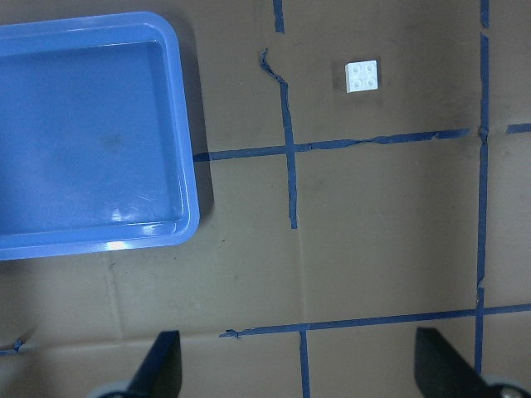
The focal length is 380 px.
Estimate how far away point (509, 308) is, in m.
0.516
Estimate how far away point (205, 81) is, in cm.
45.8
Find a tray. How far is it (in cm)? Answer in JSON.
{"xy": [190, 165], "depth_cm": 45.0}
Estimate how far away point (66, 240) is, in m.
0.482
